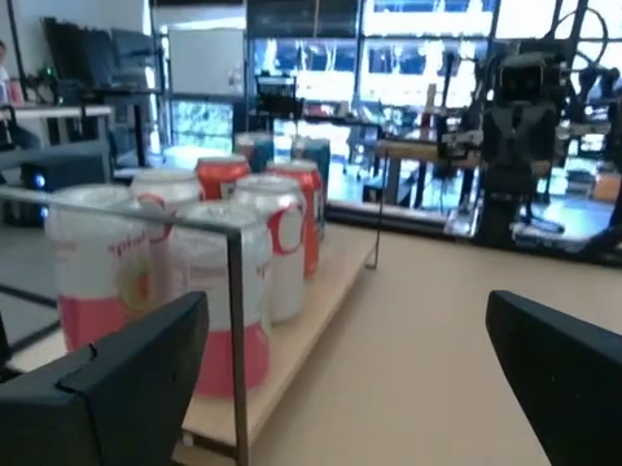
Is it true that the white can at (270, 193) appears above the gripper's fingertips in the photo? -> yes
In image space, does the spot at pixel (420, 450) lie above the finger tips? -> no
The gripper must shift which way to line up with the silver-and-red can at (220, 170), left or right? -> left
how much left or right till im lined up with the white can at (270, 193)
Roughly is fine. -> 4 cm left
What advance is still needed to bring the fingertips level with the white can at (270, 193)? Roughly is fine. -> about 22 cm
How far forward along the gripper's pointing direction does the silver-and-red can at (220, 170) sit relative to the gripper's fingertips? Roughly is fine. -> about 34 cm
